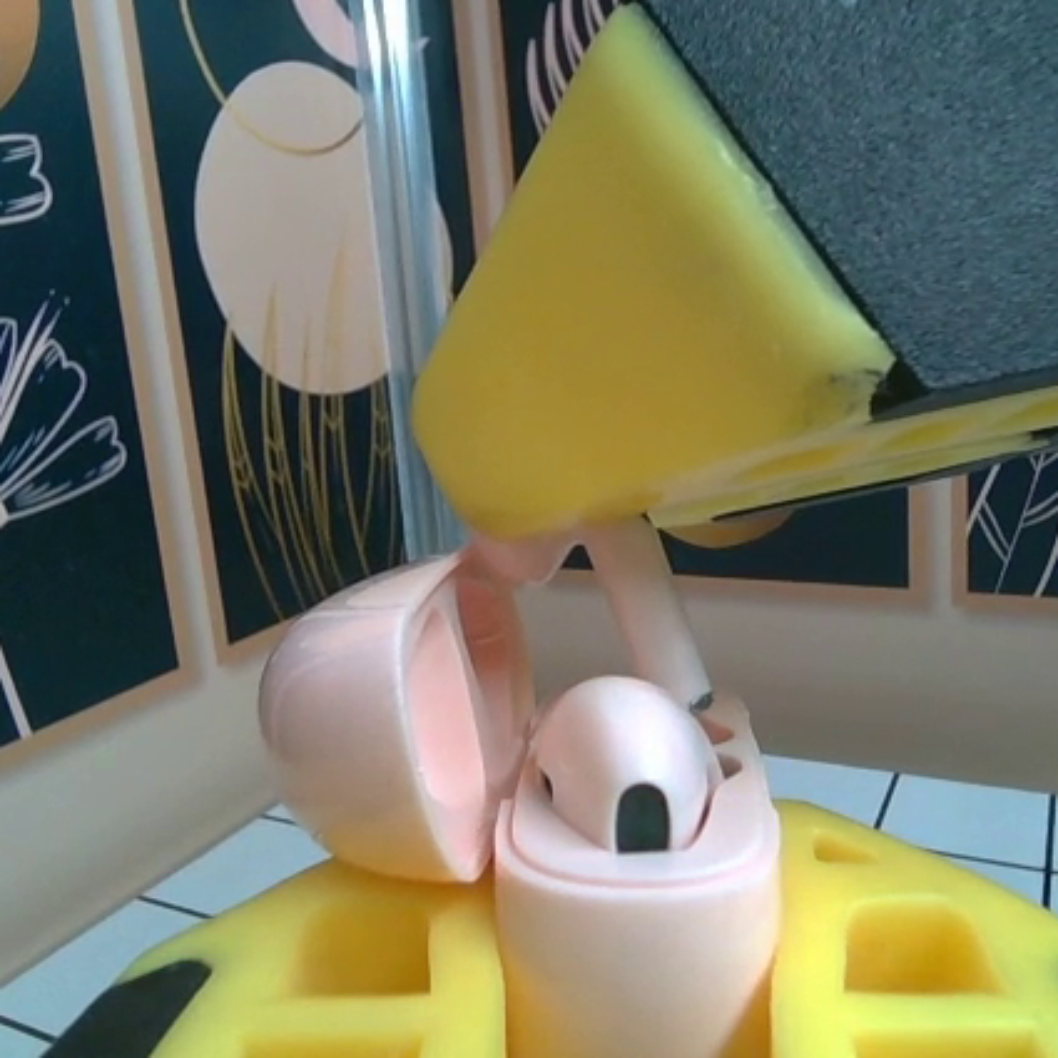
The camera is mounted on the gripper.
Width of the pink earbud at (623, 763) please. 1.3 centimeters
